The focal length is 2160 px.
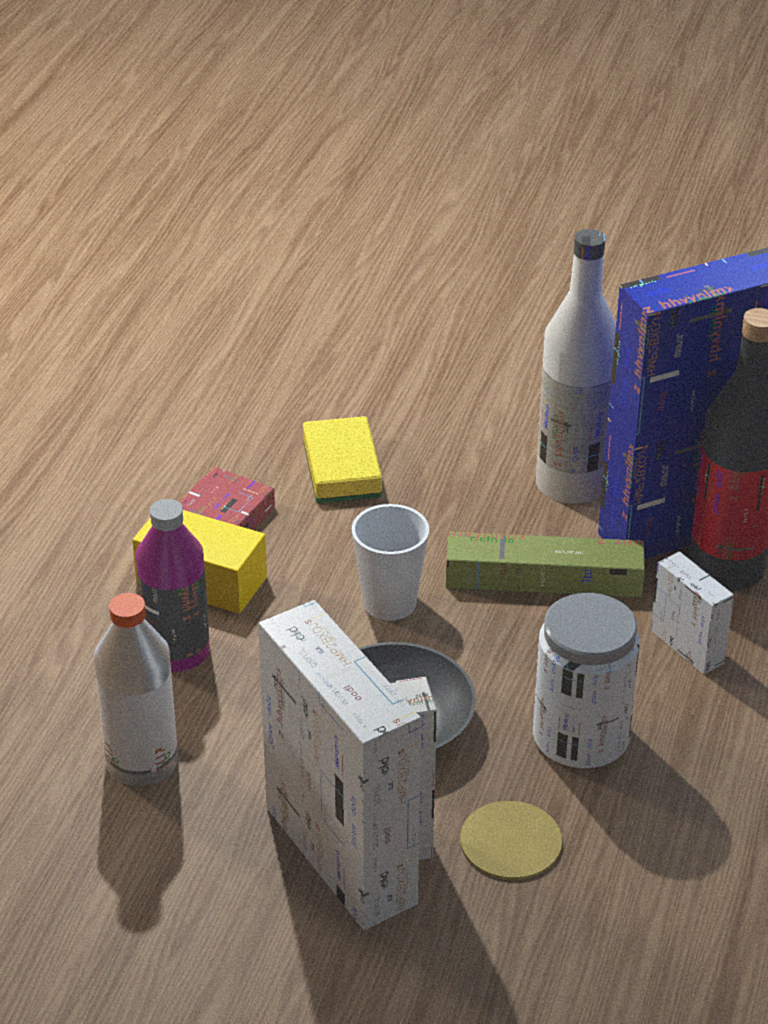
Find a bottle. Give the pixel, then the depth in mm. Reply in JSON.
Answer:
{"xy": [135, 696], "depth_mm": 1865}

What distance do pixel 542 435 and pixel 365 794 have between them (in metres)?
0.621

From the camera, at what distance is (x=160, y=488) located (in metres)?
2.263

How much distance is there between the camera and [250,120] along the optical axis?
9.383 ft

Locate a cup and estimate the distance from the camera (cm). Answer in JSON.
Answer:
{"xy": [390, 558], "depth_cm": 204.2}

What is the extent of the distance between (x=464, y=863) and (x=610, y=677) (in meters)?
0.205

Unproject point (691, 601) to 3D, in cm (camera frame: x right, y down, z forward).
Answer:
(28.7, 8.4, 201.8)

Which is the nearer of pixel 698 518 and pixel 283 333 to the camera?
pixel 698 518

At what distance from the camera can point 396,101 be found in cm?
290.1

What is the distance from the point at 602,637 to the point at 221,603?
0.421 metres

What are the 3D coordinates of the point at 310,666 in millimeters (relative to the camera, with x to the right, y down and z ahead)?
(-59, 124, 1733)

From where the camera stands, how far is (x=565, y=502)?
224.6cm

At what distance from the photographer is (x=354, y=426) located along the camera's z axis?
7.541ft

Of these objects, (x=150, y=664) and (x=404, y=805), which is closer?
(x=404, y=805)

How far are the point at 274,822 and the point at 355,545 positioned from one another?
0.297 meters

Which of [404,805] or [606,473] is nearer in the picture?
[404,805]

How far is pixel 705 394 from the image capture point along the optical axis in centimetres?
207.0

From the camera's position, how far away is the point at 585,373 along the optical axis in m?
2.139

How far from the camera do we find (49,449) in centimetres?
231.3
